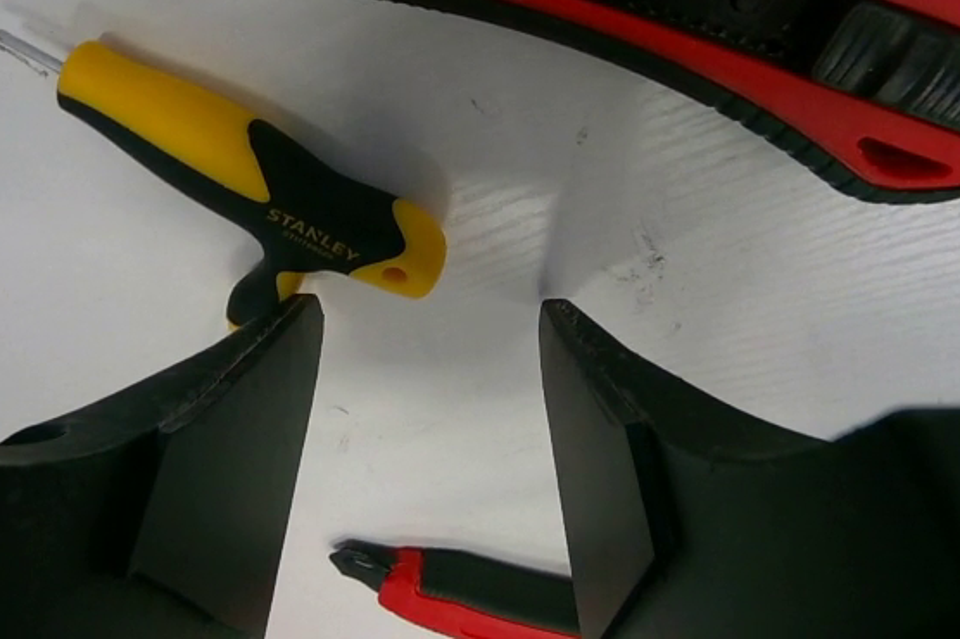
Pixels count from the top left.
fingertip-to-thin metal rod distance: 9.7 cm
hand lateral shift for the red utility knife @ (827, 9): 5.8 cm right
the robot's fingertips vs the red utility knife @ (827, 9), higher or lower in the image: lower
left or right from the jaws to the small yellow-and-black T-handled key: left
